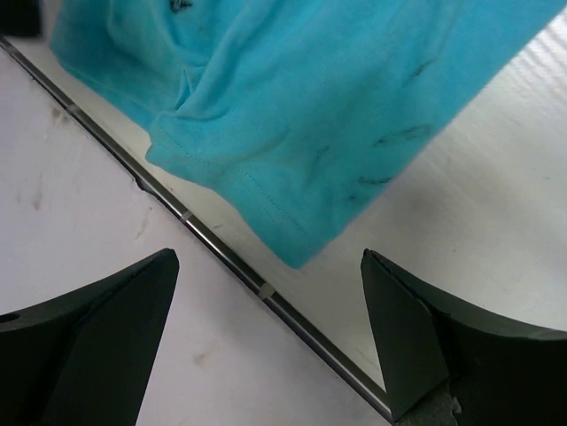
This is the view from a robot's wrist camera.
The extra depth of the spot at column 381, row 180 over the spot at column 418, row 351 is 0.063 m.
The spot at column 287, row 17 has a depth from the camera of 0.138 m.
Between the spot at column 467, row 238 and the spot at column 182, row 366, the lens is nearest to the spot at column 467, row 238.
The spot at column 467, row 238 lies at a distance from the spot at column 483, row 138 of about 0.043 m.
In camera coordinates, the spot at column 483, row 138 has a depth of 0.136 m.
The distance from the camera to the spot at column 541, row 86 is 0.124 m.
The direct distance between the spot at column 287, row 17 and the spot at column 541, row 86 works out to 0.098 m.
